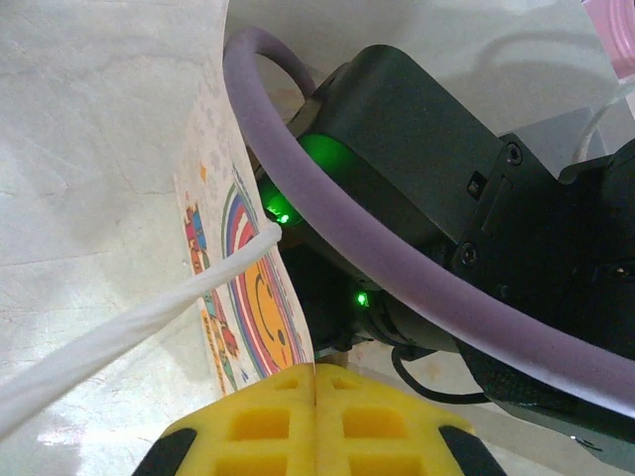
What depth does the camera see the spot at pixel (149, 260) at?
approx. 12.5 inches
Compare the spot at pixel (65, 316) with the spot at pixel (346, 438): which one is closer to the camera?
the spot at pixel (346, 438)
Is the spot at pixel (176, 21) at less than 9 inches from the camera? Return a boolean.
false
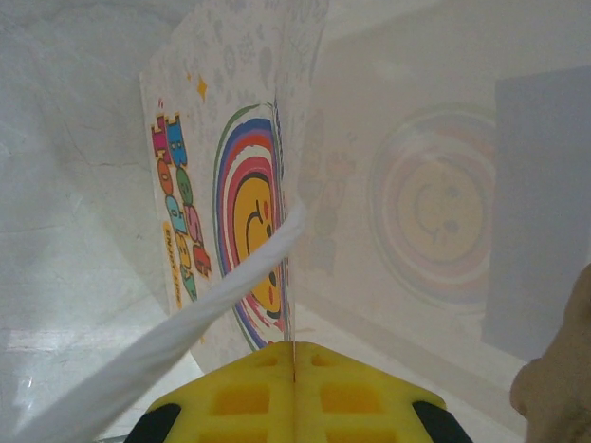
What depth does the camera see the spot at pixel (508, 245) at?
approx. 7.8 inches
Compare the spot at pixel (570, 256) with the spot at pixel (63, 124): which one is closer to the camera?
the spot at pixel (570, 256)
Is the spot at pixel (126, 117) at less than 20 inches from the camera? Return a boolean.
true
